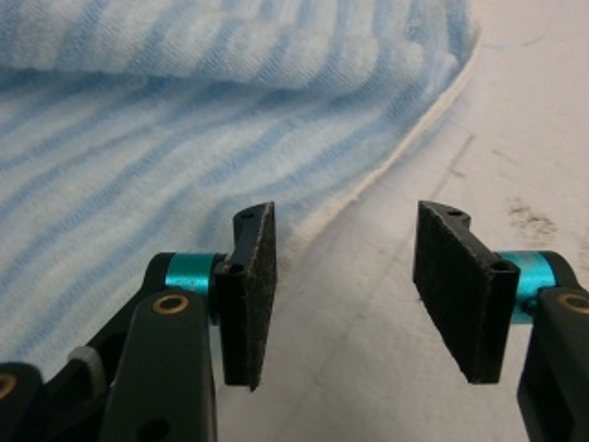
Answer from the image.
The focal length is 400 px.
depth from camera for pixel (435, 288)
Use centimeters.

9.0 centimeters.

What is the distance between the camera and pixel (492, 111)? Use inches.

6.8 inches.

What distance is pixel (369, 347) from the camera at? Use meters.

0.118 meters.

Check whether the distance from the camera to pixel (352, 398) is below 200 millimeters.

Yes.

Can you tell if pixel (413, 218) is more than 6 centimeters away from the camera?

Yes.

